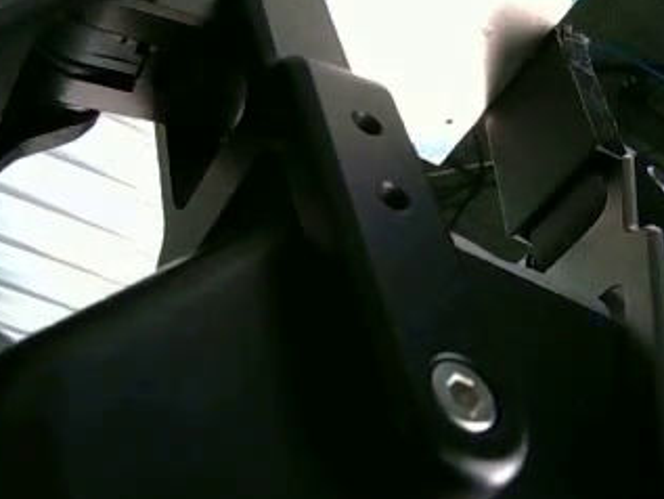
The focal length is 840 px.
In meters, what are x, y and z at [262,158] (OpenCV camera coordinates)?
(-0.008, -0.010, 0.094)

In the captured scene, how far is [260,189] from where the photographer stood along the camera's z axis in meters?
0.093

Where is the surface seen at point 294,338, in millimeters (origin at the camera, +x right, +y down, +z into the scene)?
(-3, 8, 76)

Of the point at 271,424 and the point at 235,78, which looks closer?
the point at 271,424

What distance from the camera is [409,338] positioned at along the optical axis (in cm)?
7.0

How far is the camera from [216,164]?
10.3 centimetres

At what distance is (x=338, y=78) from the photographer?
3.64 inches

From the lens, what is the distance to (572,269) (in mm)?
120

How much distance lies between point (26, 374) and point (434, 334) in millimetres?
32

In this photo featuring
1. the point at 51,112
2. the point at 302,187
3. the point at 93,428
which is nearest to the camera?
the point at 93,428

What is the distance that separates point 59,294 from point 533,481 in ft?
1.623

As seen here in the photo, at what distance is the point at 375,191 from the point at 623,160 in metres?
0.063

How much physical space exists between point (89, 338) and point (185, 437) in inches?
0.43

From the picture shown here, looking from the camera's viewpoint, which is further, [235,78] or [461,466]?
[235,78]

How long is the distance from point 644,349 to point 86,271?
0.466 metres

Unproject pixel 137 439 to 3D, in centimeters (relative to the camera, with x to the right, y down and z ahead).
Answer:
(-1.4, 1.4, 6.3)

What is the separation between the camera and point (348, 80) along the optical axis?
0.093m

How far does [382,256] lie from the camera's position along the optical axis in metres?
0.076

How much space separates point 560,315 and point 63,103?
0.066 m

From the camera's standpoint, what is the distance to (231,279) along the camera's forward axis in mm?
78

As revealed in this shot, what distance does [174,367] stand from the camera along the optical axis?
0.069 meters

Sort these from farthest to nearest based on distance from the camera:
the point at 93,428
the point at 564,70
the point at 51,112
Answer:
1. the point at 564,70
2. the point at 51,112
3. the point at 93,428
